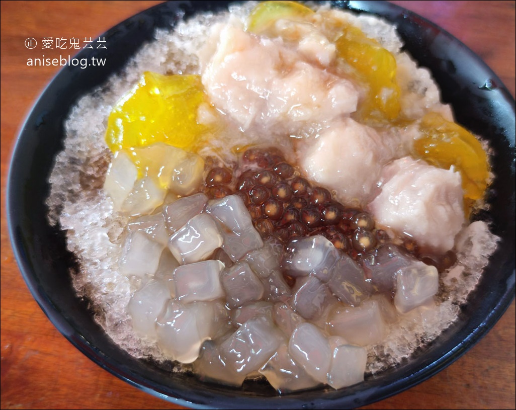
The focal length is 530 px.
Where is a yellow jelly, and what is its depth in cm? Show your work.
Location: (158, 113)
Endpoints: (105, 133), (204, 96)
Apparent span = sqrt((204 - 105)^2 + (133 - 96)^2) = 106 px
Real span ≈ 4.0 cm
Depth = focal length * real span / apparent span = 530 * 4.0 / 106 = 20.0 cm
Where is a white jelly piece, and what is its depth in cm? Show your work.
Location: (251, 345)
Endpoints: (227, 365), (275, 326)
Apparent span = sqrt((275 - 227)^2 + (365 - 326)^2) = 62 px
Real span ≈ 1.9 cm
Depth = focal length * real span / apparent span = 530 * 1.9 / 62 = 16.2 cm
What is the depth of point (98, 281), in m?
0.18
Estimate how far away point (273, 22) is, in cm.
21.6
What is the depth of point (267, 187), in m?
0.19
